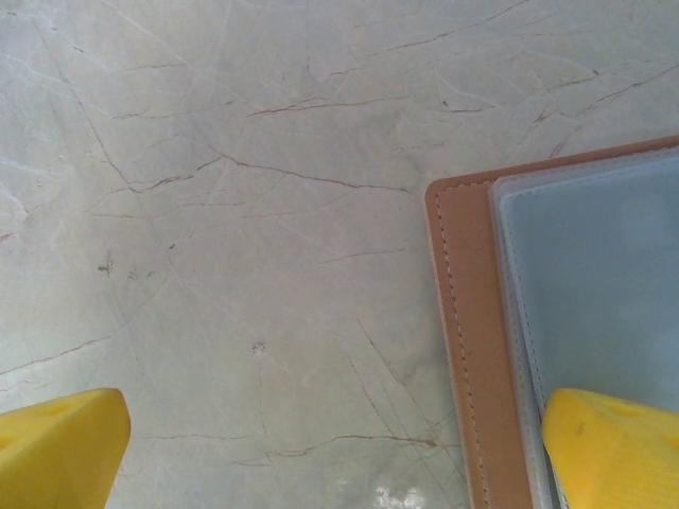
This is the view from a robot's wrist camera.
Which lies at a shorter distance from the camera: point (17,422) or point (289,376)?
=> The nearer one is point (17,422).
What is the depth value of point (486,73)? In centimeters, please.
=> Roughly 11.2 cm from the viewpoint.
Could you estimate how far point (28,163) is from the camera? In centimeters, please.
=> 15.4 cm from the camera.
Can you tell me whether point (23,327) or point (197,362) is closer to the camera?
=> Should be point (197,362).
